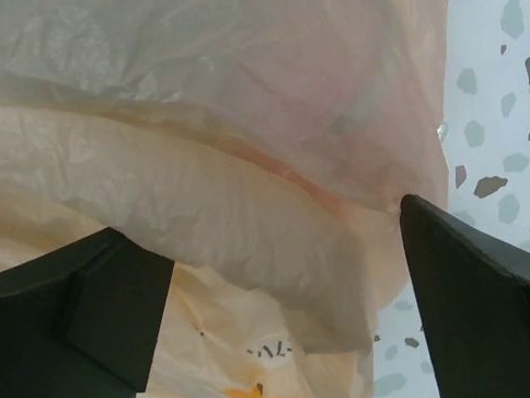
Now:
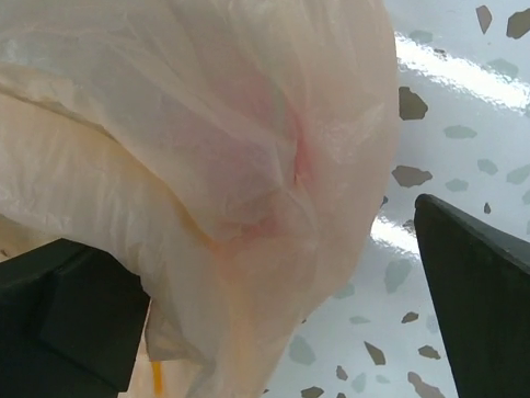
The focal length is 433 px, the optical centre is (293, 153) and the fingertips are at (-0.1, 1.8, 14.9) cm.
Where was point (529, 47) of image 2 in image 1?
[488, 207]
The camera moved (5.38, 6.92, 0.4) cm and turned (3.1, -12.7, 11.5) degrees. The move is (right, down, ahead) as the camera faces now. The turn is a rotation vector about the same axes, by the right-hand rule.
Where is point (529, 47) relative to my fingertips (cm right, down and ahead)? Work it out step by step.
In image 1: (488, 207)
Lens distortion: small
With the camera's turn undone = (488, 207) rotated by (-3.1, 12.7, -11.5) degrees = (631, 184)
Disparity in y = 184 − 47 = 137 px
Pixels from centre = 184 − 153 = 31 px
Depth = (focal length × move down − pixels from centre × move ahead) ÷ disparity = (433 × 6.92 − 31 × 0.4) ÷ 137 = (2996.36 − 12.4) ÷ 137 = 2983.96 ÷ 137 = 21.8 cm
Right of the camera = (x − centre x) × depth ÷ focal length = (529 − 293) × 21.8 ÷ 433 = 11.9 cm
Down from the camera = (y − centre y) × depth ÷ focal length = (47 − 153) × 21.8 ÷ 433 = -5.3 cm
From the fingertips = (right, down, depth) − fingertips = (11.9, -5.3, 21.8) − (-0.1, 1.8, 14.9) = (12.0, -7.1, 6.9) cm
Between the fingers? no
